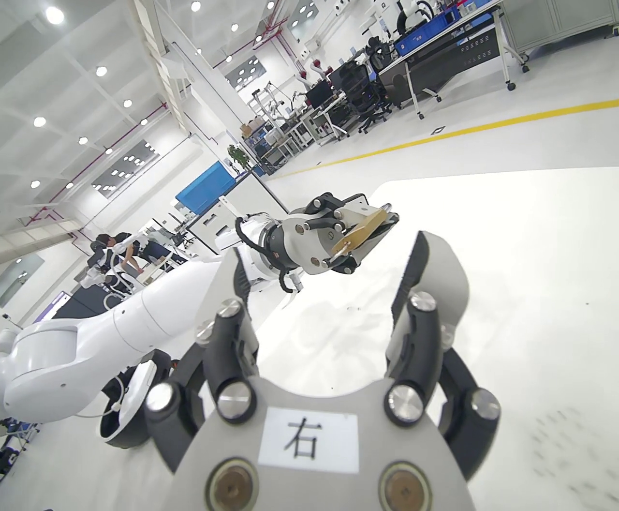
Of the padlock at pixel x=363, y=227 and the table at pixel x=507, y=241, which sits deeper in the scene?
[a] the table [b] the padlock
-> [a]
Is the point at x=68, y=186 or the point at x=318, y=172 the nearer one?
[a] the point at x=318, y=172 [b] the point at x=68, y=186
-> [a]
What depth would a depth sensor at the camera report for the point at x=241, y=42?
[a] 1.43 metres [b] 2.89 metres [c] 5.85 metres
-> [c]
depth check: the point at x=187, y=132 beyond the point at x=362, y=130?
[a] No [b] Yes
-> [b]
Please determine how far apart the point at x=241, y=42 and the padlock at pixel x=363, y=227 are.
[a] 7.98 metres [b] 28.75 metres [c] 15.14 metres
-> [a]
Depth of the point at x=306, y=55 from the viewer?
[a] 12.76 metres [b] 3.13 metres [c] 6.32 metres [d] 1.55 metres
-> [c]
